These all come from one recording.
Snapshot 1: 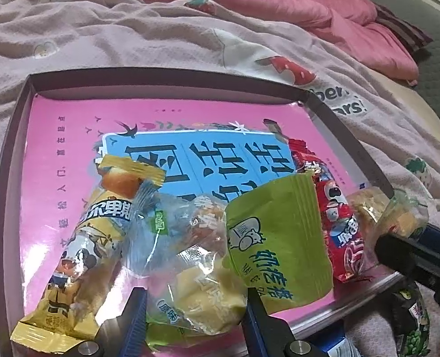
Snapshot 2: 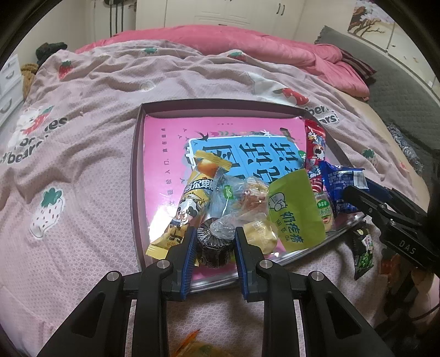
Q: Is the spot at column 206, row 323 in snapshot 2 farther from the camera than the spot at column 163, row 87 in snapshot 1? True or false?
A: false
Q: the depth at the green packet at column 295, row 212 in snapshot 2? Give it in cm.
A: 12.0cm
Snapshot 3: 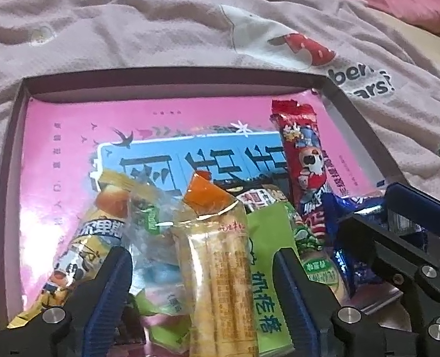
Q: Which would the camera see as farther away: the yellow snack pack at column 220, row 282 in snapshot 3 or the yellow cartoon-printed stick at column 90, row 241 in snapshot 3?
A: the yellow cartoon-printed stick
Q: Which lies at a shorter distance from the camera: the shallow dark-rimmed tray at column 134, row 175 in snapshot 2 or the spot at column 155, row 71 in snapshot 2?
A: the shallow dark-rimmed tray at column 134, row 175 in snapshot 2
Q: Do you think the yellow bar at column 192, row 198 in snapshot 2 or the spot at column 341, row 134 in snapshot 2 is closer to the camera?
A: the yellow bar at column 192, row 198 in snapshot 2
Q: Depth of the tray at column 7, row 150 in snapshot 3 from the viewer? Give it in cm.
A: 16.9cm
